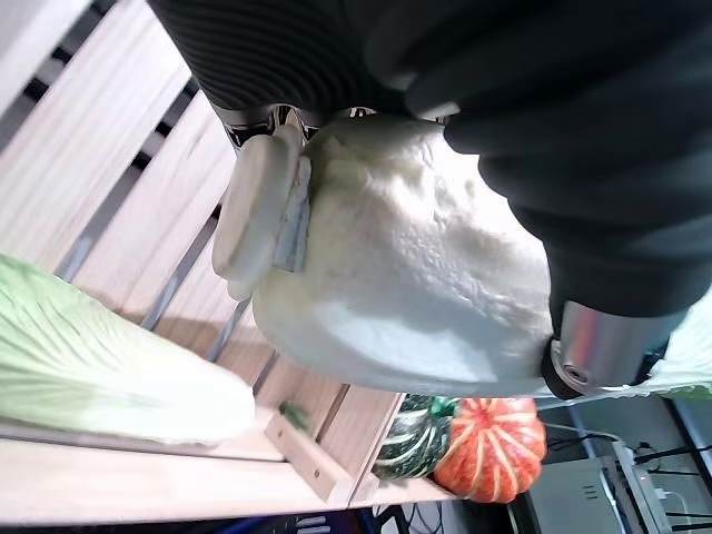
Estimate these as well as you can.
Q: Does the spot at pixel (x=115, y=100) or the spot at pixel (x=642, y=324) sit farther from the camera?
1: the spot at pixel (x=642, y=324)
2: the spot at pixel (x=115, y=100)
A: 2
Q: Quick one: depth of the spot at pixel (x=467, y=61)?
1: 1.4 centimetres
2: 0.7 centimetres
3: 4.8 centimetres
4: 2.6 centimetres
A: 3
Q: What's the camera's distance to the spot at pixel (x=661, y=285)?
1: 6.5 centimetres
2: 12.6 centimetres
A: 1
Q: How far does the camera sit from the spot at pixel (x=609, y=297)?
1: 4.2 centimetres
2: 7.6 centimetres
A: 2
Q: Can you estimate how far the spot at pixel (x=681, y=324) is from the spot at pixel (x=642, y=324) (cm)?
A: 1.0 centimetres
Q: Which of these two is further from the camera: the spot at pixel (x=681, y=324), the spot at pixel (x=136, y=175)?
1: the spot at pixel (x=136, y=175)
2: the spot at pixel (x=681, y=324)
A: 1
